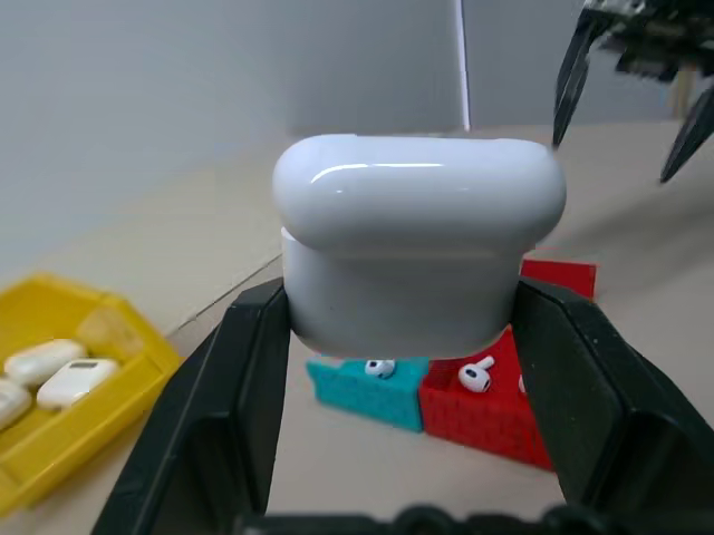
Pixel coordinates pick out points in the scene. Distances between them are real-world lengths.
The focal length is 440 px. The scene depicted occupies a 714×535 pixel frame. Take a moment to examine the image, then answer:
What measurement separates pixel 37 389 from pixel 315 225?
35.5cm

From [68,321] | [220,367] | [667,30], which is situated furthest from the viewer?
[68,321]

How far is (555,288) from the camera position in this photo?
8.6 centimetres

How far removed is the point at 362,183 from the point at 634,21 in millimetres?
259

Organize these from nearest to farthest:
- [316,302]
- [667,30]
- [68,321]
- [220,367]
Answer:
[220,367]
[316,302]
[667,30]
[68,321]

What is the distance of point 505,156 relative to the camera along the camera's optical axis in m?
0.07

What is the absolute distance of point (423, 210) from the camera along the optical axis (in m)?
0.07

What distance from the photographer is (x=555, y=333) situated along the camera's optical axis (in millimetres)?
78

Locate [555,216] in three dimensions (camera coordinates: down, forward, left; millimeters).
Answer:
(-9, 75, -34)

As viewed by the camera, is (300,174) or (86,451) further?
(86,451)

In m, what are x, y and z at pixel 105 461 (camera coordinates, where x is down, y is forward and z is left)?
(0.117, 0.262, 0.153)

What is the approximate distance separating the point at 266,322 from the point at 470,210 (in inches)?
1.56

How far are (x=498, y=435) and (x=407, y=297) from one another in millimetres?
158

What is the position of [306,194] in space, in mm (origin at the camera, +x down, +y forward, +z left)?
(-12, 71, 8)

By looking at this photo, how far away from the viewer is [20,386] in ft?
1.04

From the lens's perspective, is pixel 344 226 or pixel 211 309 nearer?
pixel 344 226

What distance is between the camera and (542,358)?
3.24 inches

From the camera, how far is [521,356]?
0.09 m

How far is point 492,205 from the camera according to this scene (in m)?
0.07

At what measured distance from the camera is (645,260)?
33.5 centimetres

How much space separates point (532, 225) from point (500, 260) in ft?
0.04

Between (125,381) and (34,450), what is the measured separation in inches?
2.16

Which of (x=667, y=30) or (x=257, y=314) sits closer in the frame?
(x=257, y=314)
